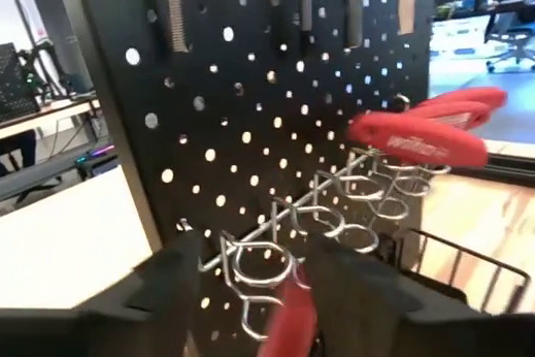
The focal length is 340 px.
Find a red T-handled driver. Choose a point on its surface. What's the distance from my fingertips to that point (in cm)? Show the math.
Where the fingertips would meet: at (253, 247), depth: about 11.0 cm
Red T-handled driver: at (418, 139), depth: about 19.2 cm
Forward = object depth - fingertip depth = 19.2 - 11.0 = 8.2 cm
Right of the fingertips: about 10.3 cm
Down from the fingertips: about -4.7 cm
Distance = sqrt(forward^2 + right^2 + down^2) = sqrt(8.2^2 + 10.3^2 + (-4.7)^2) = 14.0 cm
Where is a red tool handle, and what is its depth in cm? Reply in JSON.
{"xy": [465, 115], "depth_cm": 20.8}
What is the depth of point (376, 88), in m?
0.253
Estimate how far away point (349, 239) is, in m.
0.263
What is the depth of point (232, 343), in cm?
20.3
